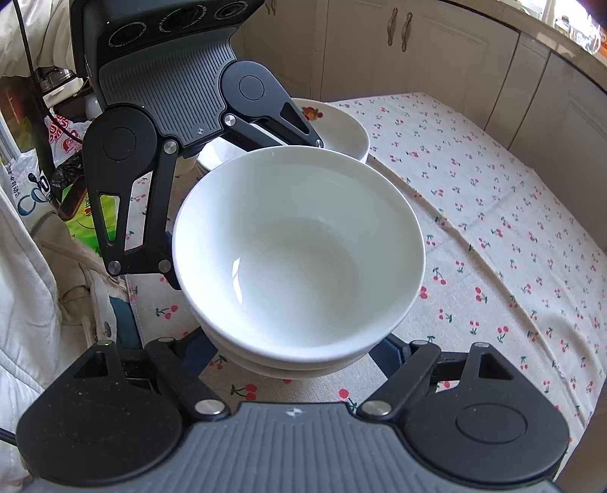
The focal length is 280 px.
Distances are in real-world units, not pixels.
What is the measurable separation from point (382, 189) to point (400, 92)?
2.884 ft

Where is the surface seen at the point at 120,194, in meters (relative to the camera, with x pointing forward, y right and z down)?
(0.118, -0.085, -0.032)

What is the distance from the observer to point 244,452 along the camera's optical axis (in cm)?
4.2

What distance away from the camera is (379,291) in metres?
0.120

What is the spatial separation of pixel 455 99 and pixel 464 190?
0.540 m

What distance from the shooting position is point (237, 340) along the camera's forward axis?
0.084 meters

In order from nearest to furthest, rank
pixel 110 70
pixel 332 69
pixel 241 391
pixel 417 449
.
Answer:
pixel 417 449, pixel 110 70, pixel 241 391, pixel 332 69

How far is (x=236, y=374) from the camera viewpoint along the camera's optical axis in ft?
0.586

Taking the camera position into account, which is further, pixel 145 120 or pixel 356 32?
pixel 356 32

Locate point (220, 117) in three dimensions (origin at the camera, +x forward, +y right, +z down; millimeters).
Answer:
(145, -42, -83)

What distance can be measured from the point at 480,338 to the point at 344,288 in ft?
0.495

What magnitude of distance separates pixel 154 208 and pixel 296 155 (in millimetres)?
77

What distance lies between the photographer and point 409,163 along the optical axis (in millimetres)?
321

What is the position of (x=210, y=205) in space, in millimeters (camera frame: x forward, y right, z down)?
(123, -38, -25)

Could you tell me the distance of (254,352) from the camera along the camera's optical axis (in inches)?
3.30

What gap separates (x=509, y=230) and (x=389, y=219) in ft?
0.827

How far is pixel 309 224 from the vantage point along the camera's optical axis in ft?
0.499

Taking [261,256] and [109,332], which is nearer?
[261,256]

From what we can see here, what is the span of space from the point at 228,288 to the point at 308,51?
4.284ft

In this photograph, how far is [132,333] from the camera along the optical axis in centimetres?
19.4

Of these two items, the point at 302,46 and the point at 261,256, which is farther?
the point at 302,46

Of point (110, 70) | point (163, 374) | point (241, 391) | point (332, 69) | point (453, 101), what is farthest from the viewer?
point (332, 69)

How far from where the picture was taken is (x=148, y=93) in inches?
4.56
